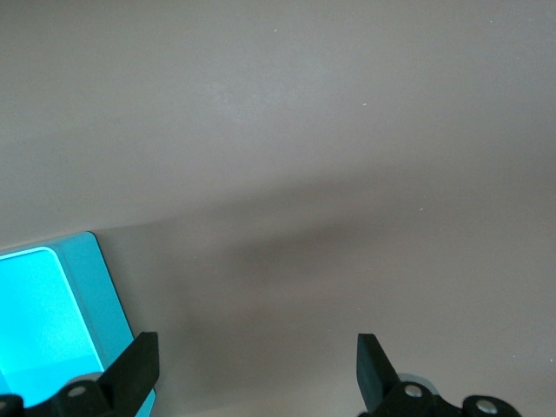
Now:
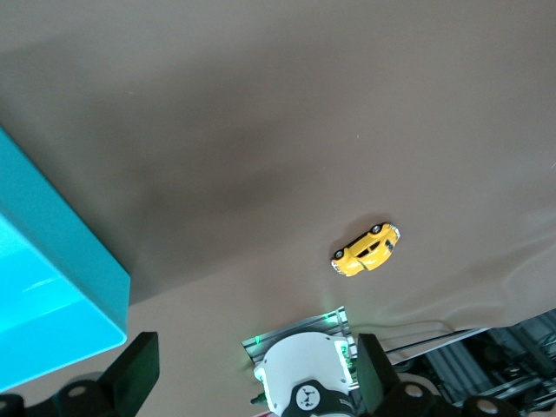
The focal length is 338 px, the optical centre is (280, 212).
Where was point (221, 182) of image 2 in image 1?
[245, 328]
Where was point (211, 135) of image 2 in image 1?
[245, 294]
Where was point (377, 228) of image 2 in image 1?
hidden
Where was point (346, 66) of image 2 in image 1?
[351, 259]
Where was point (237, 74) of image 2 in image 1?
[270, 255]
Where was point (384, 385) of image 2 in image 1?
on the gripper
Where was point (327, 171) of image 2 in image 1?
[331, 334]
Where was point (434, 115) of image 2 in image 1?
[424, 303]
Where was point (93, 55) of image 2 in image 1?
[179, 233]
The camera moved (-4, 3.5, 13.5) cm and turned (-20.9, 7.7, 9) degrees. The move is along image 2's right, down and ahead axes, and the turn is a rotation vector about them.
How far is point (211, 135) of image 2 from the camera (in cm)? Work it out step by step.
In image 1: (245, 294)
Lens distortion: small
With the camera's turn undone = (245, 294) rotated by (20.9, -7.7, -9) degrees = (203, 178)
Parallax in y = 178 - 135 = 43 px
Pixels from centre = 178 - 212 = -34 px
Depth = (focal length * move down - pixels from centre * move ahead) / parallax = (338 * 3.5 - (-34) * 13.5) / 43 = (1183 - (-459)) / 43 = 1642 / 43 = 38.2 cm
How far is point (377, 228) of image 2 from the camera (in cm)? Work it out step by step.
In image 1: hidden, so can't triangulate
Estimated depth ≈ 51.0 cm
